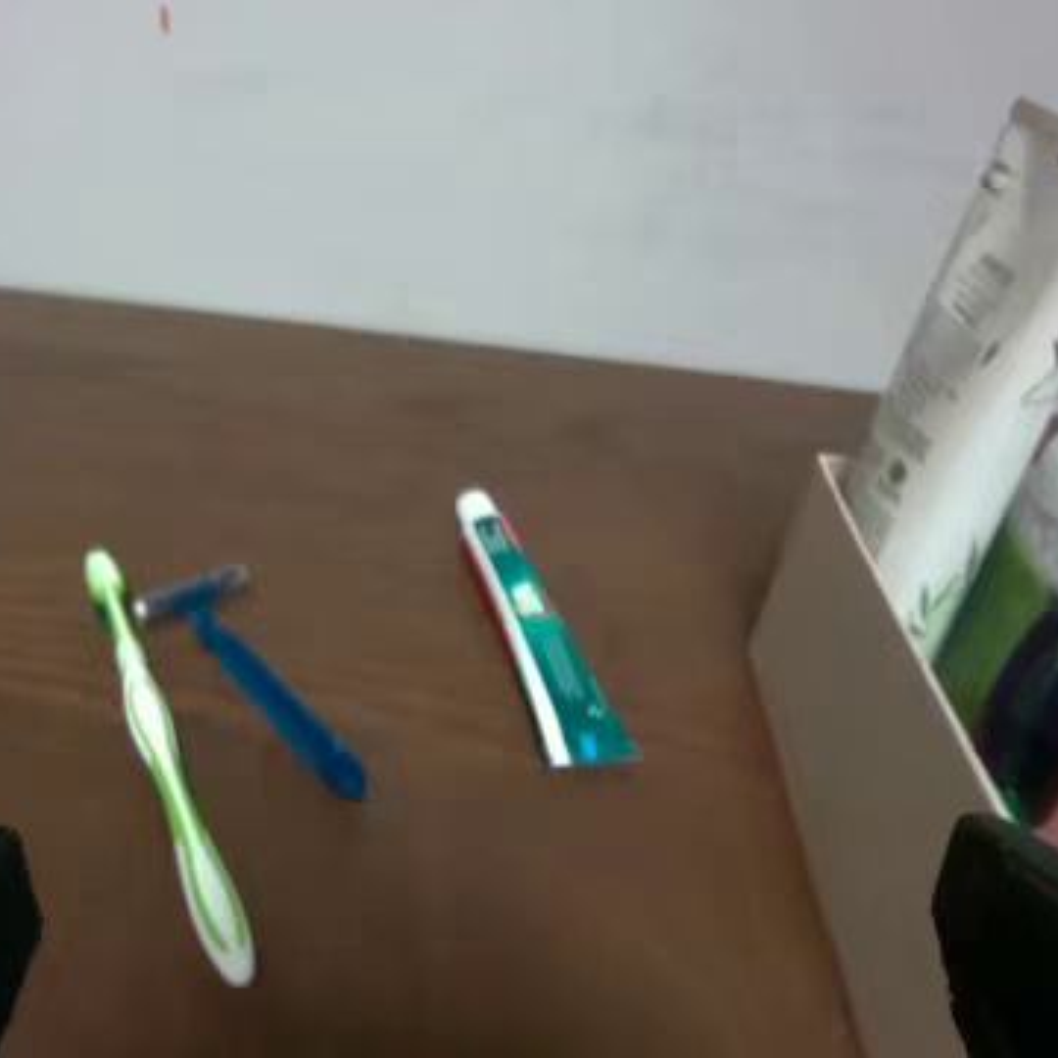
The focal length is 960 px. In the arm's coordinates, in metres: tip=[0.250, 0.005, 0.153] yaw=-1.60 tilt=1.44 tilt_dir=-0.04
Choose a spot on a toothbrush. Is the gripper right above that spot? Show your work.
Toothbrush: at (210, 894)
Where the gripper would land: below the image
Error right in the image: about -0.049 m
Error up in the image: about 0.099 m
Image right, in the arm's axes = (cos(yaw), sin(yaw)) = (cos(-1.60), sin(-1.60)) = (-0.029, -1.000)
Image up, in the arm's axes = (-sin(yaw), cos(yaw)) = (1.000, -0.029)
Move = error right * image right + error up * image up = -0.049 * (-0.029, -1.000) + 0.099 * (1.000, -0.029) = (0.100, 0.046) m
Goal = tip + move = (0.250, 0.005) + (0.100, 0.046) = (0.350, 0.051) m
Length of the move = sqrt(0.100^2 + 0.046^2) = 0.110 m
Lined up (within 0.02 m)? 0.110 >= 0.02, so no
